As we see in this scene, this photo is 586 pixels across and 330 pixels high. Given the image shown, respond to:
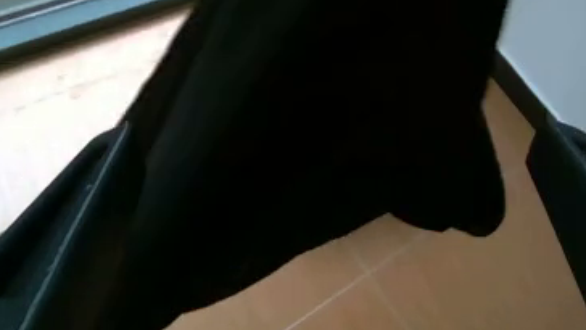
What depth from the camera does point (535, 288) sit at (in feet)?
4.764

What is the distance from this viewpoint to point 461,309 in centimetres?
136.7

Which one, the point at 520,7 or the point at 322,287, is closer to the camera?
the point at 322,287

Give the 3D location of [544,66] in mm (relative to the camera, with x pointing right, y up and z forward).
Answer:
(769, 302, 1588)

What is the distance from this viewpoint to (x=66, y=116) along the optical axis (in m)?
1.292

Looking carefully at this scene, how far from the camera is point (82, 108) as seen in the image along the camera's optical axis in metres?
1.312

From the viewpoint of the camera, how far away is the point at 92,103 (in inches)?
52.15

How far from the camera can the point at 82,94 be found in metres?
1.326

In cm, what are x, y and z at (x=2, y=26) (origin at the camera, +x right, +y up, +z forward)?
(-70.8, 33.8, 127.5)

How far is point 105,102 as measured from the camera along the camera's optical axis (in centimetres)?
133.7

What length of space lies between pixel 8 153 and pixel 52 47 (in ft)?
1.018

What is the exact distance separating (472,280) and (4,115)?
49.49 inches

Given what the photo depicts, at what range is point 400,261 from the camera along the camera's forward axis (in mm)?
1382

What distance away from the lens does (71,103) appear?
1308mm

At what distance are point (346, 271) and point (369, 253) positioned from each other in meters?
0.082

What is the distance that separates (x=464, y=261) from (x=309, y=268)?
445 mm

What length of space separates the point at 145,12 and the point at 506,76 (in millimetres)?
1139

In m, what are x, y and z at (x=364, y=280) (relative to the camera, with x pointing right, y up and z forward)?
(0.179, -0.291, 1.332)

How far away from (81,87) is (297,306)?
0.767 m
